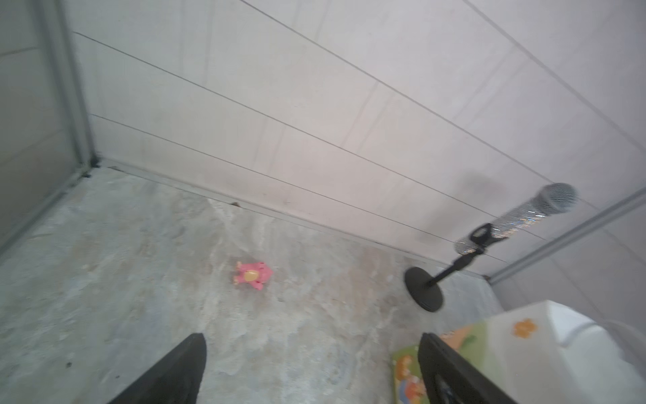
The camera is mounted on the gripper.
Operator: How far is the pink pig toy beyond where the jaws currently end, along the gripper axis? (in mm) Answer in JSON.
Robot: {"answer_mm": 232}
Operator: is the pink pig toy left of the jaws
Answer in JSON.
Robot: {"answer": true}
